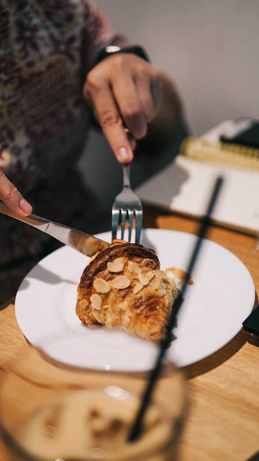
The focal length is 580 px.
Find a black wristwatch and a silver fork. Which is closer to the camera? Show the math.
Black wristwatch: at (121, 50), depth: about 72.9 cm
Silver fork: at (127, 208), depth: about 57.8 cm
Depths: 57.8 < 72.9
Closer: silver fork
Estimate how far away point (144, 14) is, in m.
0.992
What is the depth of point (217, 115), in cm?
100.1
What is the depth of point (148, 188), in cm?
69.8
